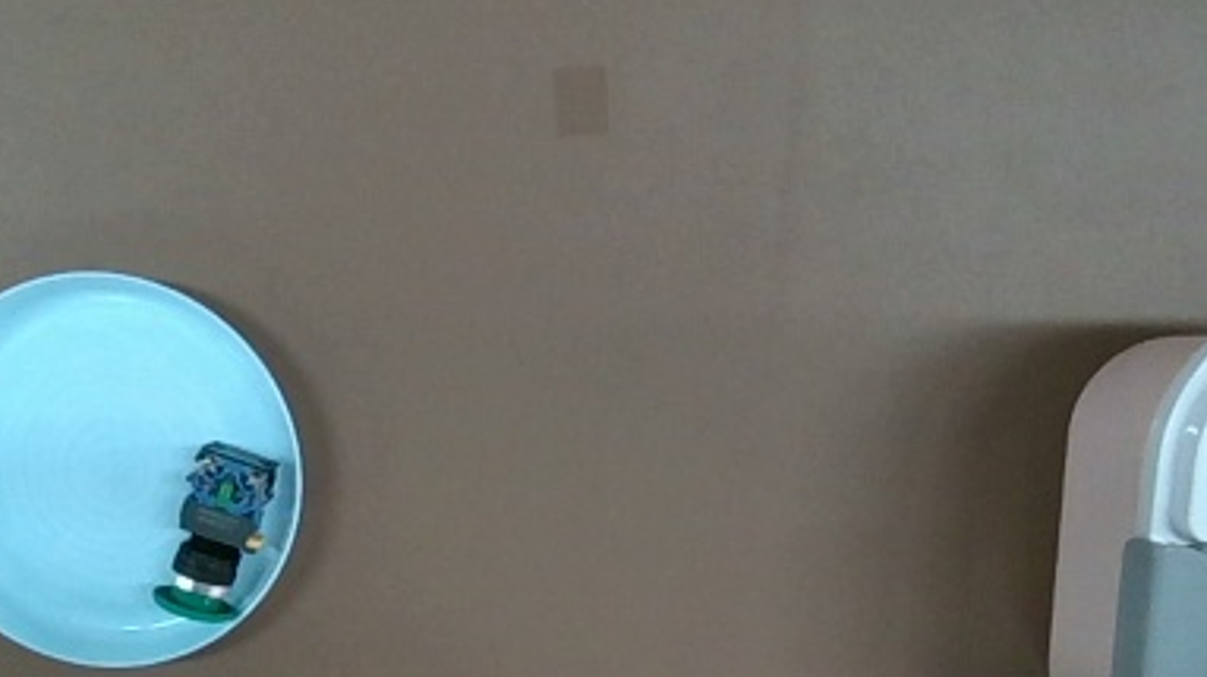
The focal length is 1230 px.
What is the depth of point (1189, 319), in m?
0.561
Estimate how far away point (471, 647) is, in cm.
59.5
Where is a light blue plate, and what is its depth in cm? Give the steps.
Location: (70, 398)
Edges: (102, 275), (102, 665)
Apparent span = 665 − 275 = 390 px
Real span ≈ 18.4 cm
Distance = focal length × real span ÷ apparent span = 1230 × 18.4 ÷ 390 = 58.0 cm
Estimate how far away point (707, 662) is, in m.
0.595
